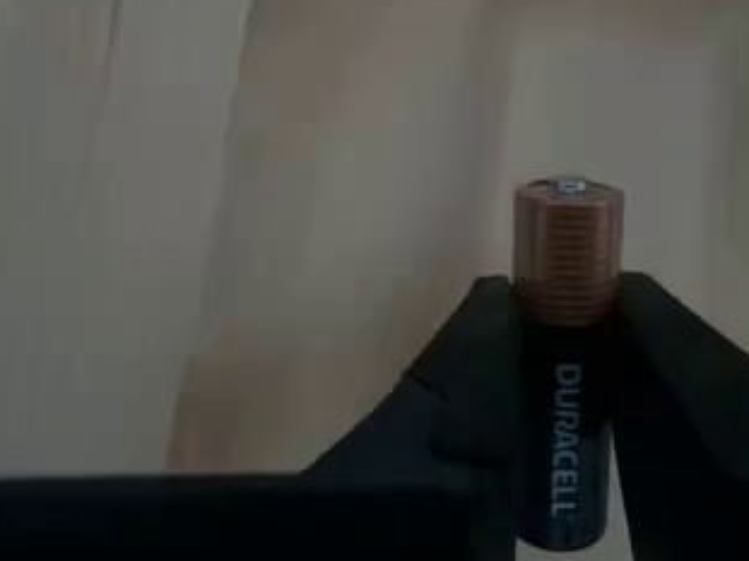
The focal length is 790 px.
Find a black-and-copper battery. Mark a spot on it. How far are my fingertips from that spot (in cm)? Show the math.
Where the fingertips would meet: pixel (553, 309), depth ≈ 10.9 cm
Black-and-copper battery: pixel (569, 222), depth ≈ 9.3 cm
Ahead = object depth - fingertip depth = 9.3 - 10.9 = -1.6 cm
Right of the fingertips ≈ 0.0 cm
Down from the fingertips ≈ -1.3 cm
Total distance = √(ahead² + right² + down²) = √((-1.6)² + 0.0² + (-1.3)²) = 2.1 cm
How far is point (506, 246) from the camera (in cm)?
14.6
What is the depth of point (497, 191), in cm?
14.7
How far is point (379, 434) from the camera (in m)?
0.065
